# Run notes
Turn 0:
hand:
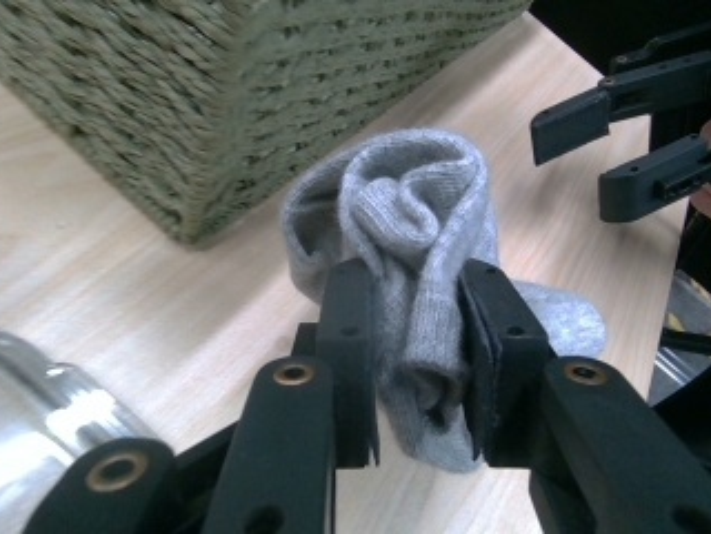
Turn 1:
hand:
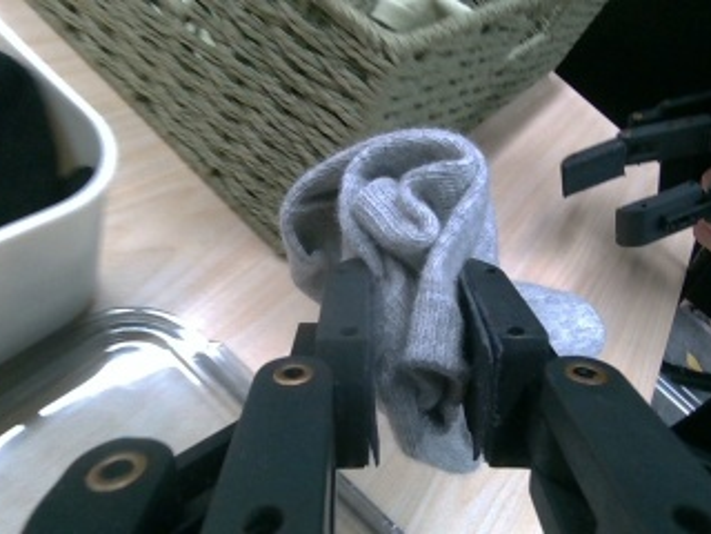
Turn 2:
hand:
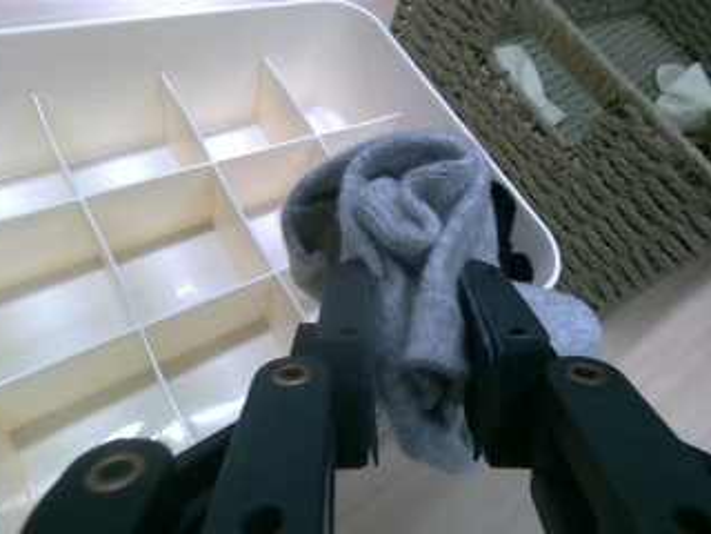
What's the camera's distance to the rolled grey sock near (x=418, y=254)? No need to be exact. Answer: 9 centimetres
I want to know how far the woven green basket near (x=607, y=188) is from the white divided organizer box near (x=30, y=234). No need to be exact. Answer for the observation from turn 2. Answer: 28 centimetres
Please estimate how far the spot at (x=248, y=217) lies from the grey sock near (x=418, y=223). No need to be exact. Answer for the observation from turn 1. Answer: 16 centimetres
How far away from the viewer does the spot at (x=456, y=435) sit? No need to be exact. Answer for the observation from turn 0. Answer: 9 centimetres
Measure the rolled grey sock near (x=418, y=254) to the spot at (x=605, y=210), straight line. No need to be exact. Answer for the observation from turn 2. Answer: 22 centimetres
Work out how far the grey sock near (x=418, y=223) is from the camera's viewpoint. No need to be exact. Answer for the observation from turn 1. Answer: 9 centimetres
